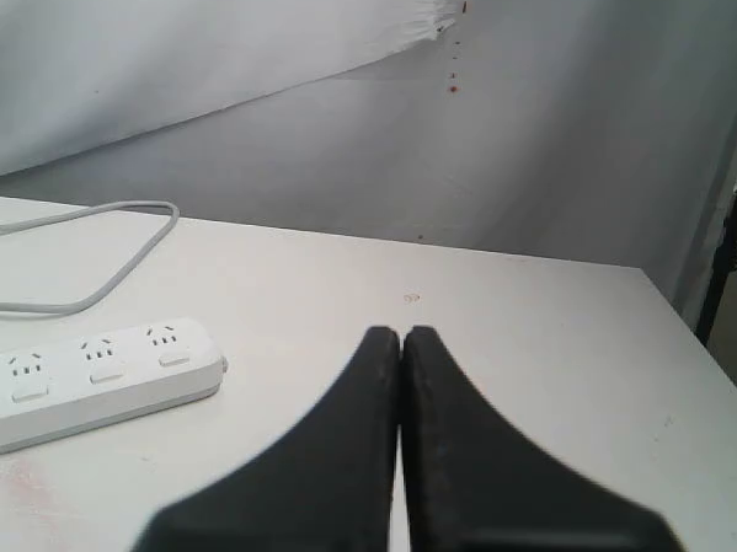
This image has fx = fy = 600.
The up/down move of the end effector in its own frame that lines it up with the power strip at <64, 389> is 150 mm down.
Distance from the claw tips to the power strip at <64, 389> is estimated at 333 mm.
